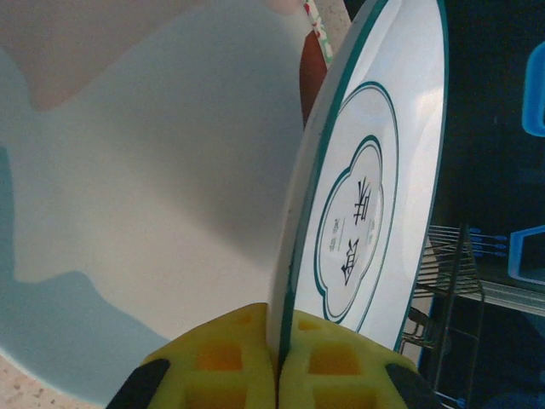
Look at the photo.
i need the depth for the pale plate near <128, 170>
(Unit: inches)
approximately 5.8 inches
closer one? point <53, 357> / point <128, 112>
point <53, 357>
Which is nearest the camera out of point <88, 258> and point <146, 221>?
point <88, 258>
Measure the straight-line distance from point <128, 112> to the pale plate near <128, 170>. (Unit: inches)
approximately 1.0 inches
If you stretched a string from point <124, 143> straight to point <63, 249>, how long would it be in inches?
approximately 2.0 inches
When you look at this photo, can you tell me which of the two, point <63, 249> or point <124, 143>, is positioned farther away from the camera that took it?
point <124, 143>
